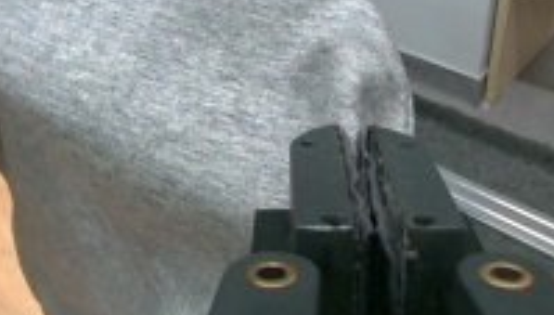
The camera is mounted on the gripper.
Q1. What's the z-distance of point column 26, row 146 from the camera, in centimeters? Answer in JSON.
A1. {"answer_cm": 17.1}

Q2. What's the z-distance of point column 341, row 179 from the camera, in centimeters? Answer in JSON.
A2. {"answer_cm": 8.9}

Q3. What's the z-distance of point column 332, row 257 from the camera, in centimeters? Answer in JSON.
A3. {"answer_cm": 7.7}

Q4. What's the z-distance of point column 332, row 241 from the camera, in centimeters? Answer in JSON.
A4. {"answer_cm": 7.7}

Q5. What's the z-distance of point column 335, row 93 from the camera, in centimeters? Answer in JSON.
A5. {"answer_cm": 13.0}

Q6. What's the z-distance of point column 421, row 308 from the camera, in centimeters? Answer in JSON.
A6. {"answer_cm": 7.6}

